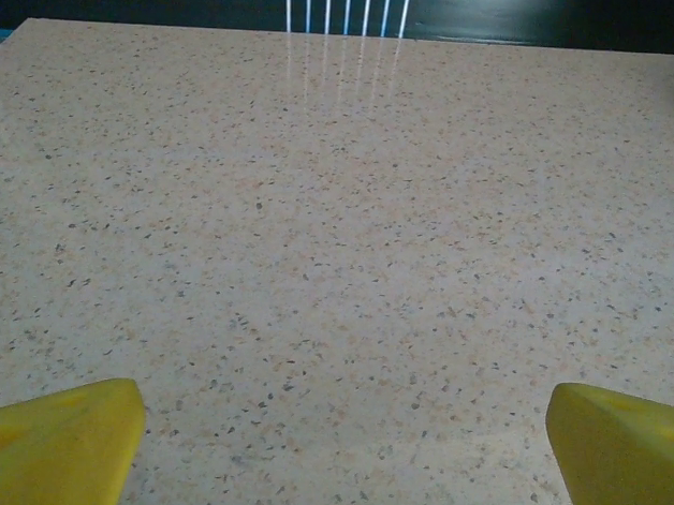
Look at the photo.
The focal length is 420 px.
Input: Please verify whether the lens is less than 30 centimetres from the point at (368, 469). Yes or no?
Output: Yes.
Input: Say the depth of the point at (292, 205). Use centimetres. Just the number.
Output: 24.5
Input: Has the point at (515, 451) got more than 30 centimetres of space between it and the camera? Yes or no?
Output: No.
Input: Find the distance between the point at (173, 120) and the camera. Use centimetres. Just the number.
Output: 29.2
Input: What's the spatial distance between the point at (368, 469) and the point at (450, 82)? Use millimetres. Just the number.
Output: 321
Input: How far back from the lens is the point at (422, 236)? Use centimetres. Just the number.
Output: 23.6
